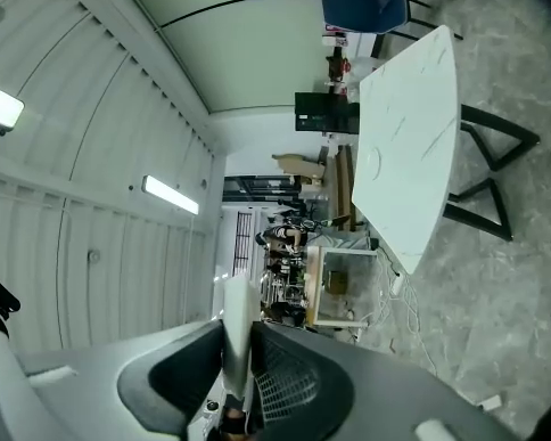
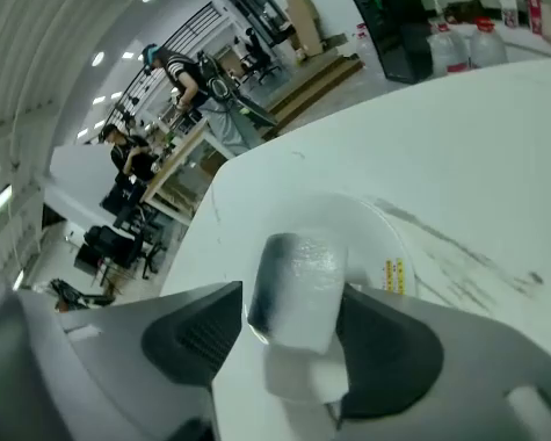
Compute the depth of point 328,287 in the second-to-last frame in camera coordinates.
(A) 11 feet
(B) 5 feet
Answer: A
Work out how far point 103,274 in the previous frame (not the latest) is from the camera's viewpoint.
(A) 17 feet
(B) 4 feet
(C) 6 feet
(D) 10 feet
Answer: B
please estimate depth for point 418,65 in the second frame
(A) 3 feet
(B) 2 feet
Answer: A
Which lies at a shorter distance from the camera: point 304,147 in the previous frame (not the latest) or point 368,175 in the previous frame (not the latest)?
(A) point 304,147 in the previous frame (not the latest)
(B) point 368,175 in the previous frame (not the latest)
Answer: B
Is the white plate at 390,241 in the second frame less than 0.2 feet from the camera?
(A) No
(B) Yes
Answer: A
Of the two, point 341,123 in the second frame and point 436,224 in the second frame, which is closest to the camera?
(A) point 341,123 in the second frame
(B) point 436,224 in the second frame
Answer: B
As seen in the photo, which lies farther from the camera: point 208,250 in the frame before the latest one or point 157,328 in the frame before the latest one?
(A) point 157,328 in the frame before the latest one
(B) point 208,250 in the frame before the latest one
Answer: B
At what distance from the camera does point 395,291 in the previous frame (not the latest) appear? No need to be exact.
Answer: 5 feet.
